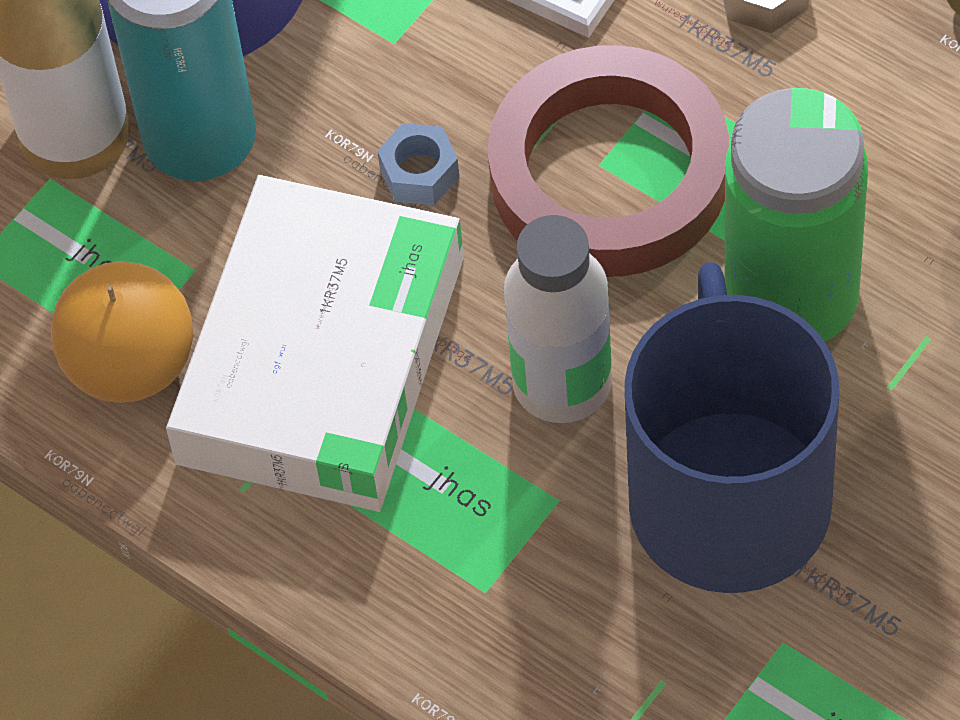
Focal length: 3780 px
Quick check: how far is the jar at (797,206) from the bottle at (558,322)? It's about 0.11 m.
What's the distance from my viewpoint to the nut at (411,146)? The depth is 1.73 m.
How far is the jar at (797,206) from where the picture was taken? I'd say 1.57 m.
